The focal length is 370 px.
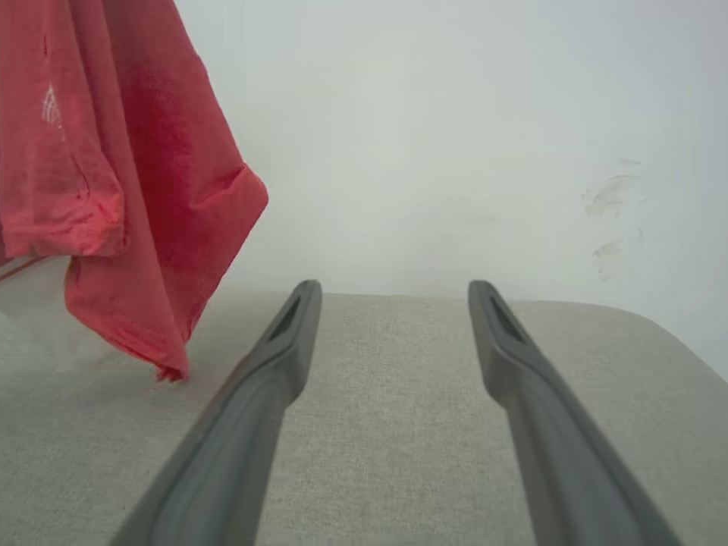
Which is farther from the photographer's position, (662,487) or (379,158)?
(379,158)

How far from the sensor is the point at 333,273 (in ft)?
2.130

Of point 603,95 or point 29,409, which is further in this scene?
point 603,95

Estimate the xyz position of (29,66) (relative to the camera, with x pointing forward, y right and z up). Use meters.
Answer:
(0.173, -0.157, 0.097)

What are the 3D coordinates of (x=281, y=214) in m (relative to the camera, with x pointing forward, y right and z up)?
(0.617, -0.135, 0.098)

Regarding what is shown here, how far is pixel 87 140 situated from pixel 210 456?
194 mm

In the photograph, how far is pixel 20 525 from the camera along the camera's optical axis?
21.4cm

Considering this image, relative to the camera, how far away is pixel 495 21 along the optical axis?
478 mm

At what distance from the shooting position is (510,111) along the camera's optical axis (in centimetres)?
51.9

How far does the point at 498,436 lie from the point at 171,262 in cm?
26.6

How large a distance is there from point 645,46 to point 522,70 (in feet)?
0.565

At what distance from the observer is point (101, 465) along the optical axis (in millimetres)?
250

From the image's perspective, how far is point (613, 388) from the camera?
0.310 m

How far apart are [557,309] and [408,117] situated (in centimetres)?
34.2

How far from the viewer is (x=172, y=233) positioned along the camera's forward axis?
0.257 meters

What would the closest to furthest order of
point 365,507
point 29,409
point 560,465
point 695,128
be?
point 560,465
point 365,507
point 29,409
point 695,128

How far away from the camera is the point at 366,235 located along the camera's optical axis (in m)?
0.617

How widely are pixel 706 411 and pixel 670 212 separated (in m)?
0.393

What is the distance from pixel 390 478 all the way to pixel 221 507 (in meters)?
0.209

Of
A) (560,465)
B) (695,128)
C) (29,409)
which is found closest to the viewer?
(560,465)

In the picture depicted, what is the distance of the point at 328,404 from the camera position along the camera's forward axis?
29.7 centimetres

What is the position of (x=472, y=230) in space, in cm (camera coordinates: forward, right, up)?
(59.4, 17.8, 7.1)

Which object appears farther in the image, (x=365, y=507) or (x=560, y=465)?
(x=365, y=507)
